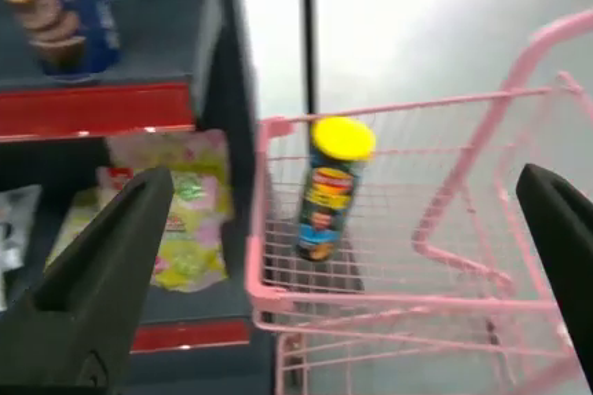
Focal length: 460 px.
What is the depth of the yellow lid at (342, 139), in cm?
52.8
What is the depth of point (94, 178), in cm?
83.4
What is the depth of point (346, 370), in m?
1.089
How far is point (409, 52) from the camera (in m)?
2.173
